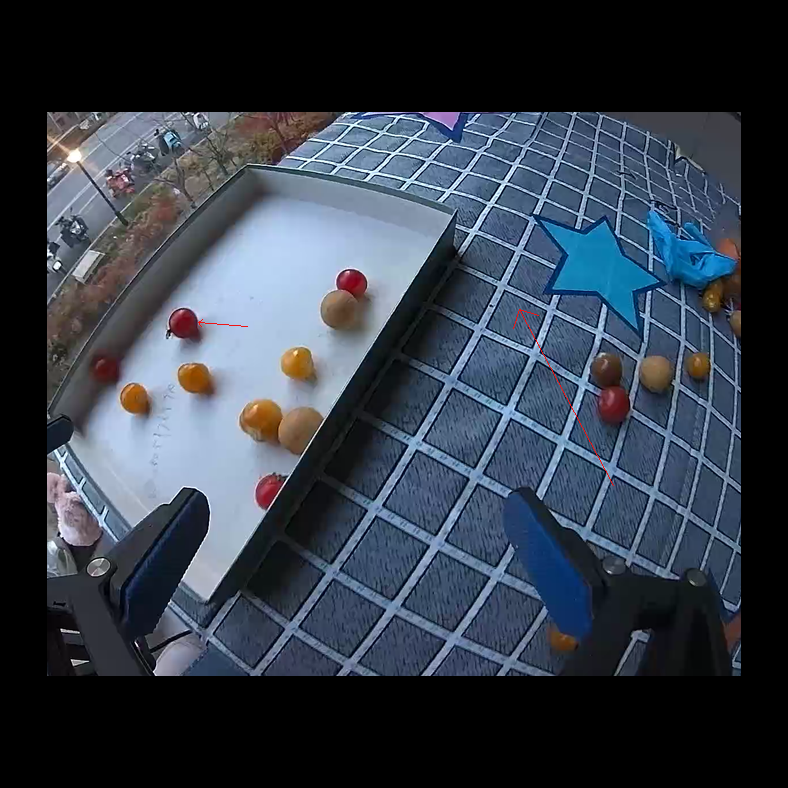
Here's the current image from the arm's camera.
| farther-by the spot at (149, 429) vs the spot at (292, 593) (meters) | 0.033 |
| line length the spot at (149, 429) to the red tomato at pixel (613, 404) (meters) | 0.305 |
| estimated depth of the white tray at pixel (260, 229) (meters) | 0.267 |
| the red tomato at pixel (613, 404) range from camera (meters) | 0.184 |
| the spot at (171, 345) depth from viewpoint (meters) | 0.226 |
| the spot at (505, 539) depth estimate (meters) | 0.176 |
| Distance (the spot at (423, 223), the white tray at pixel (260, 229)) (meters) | 0.141 |
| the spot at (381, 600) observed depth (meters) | 0.167 |
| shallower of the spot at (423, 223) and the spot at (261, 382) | spot at (261, 382) |
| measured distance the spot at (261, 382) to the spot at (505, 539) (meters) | 0.174 |
